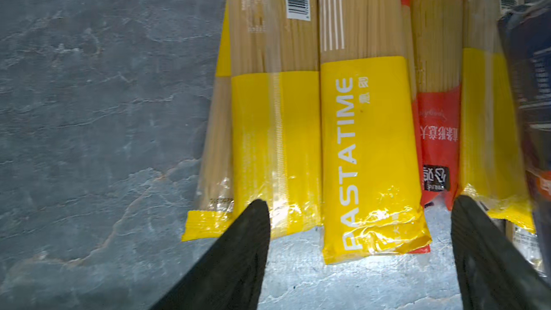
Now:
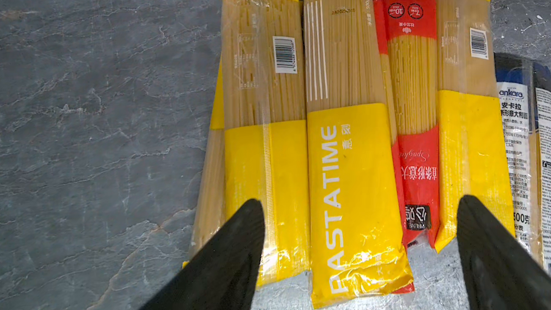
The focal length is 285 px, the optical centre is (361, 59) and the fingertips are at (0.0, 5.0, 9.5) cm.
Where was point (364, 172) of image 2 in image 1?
[382, 129]
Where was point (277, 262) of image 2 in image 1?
[288, 216]
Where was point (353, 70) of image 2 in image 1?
[372, 20]
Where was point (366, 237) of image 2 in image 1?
[382, 195]
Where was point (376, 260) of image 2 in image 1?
[393, 219]
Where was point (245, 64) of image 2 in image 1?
[254, 6]
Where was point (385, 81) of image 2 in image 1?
[406, 35]
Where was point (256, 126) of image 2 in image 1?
[265, 74]
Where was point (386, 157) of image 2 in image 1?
[406, 114]
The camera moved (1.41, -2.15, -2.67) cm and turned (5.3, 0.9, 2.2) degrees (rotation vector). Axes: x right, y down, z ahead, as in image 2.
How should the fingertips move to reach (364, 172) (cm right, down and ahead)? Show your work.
In image 1: (382, 129)
Lens distortion: small
With the camera's turn undone = (382, 129) rotated by (-5.3, -0.9, -2.2) degrees = (381, 157)
Parallax in x = 381 - 364 = 17 px
Pixels from centre = 381 - 361 = 20 px
Depth = (focal length × move right - pixels from centre × move ahead) / parallax = (285 × 1.41 - 20 × (-2.67)) / 17 = (401.85 - (-53.4)) / 17 = 455.25 / 17 = 26.8 cm
Right of the camera ≈ 0.3 cm
Down from the camera ≈ 10.0 cm
Offset = (right, down, depth) - fingertips = (0.3, 10.0, 26.8) - (0.0, 5.0, 9.5) = (0.3, 5.0, 17.3) cm
Would closing now pinch that exact spot? no
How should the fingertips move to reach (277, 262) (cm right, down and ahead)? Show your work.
In image 1: (288, 216)
Lens distortion: small
With the camera's turn undone = (288, 216) rotated by (-5.3, -0.9, -2.2) degrees = (286, 256)
Parallax in x = 286 - 277 = 9 px, too small to triangulate
Depth by eye ≈ 24.5 cm
Right of the camera ≈ -7.2 cm
Down from the camera ≈ 16.4 cm
Offset = (right, down, depth) - fingertips = (-7.2, 16.4, 24.5) - (0.0, 5.0, 9.5) = (-7.2, 11.4, 15.0) cm
Would closing now pinch that exact spot? no
